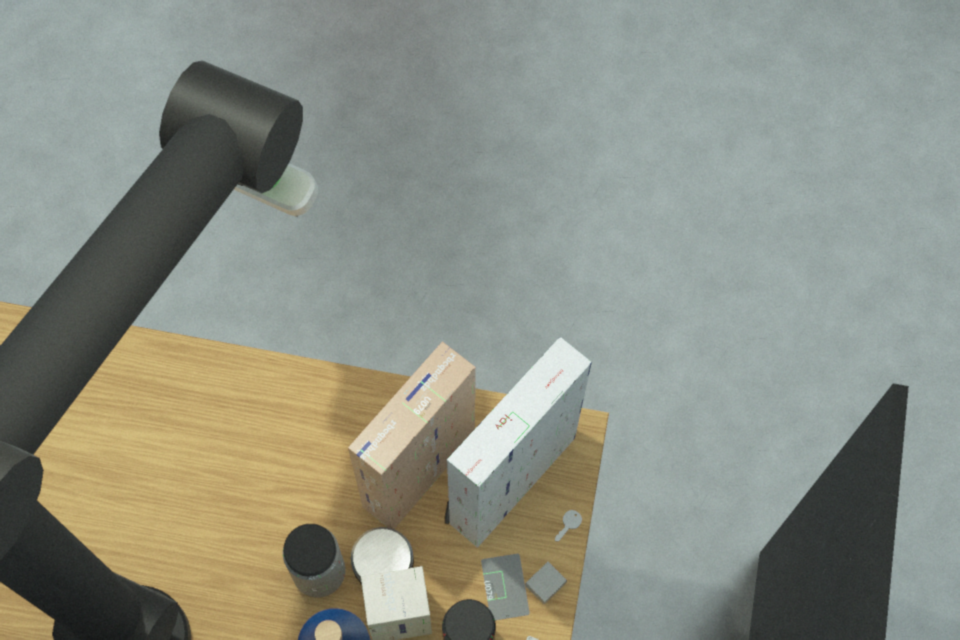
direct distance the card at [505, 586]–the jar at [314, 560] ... 0.3m
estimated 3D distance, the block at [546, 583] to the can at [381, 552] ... 0.2m
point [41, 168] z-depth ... 3.1m
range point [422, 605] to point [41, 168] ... 1.5m
